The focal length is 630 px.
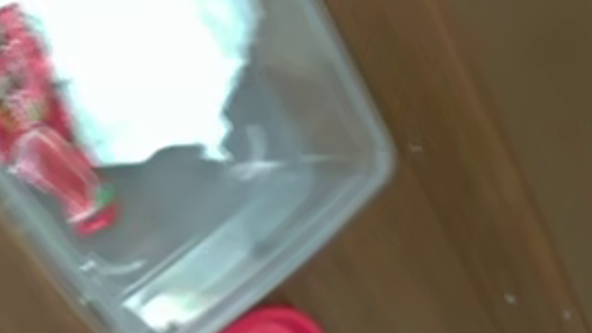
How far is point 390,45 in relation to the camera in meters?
0.515

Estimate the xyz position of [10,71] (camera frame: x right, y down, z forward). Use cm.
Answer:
(-15.5, -5.2, 33.1)

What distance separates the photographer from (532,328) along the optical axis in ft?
1.961

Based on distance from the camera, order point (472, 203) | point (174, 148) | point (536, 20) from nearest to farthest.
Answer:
point (174, 148)
point (536, 20)
point (472, 203)

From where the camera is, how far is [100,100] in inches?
14.56

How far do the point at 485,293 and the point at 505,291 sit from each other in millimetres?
24

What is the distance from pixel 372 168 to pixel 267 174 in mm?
98

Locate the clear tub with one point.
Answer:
[335,164]

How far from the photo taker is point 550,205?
0.586 m

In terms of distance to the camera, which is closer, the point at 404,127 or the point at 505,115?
the point at 404,127

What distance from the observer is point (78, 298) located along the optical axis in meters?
0.382

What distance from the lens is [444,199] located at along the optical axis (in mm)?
544

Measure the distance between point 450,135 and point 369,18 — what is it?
12.0 cm

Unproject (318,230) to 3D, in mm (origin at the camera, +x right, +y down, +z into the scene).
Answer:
(11, 36, 353)

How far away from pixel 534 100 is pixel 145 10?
1.041 ft

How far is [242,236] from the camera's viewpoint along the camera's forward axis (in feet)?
1.441

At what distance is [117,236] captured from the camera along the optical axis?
393 millimetres

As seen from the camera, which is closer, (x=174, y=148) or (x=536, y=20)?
(x=174, y=148)
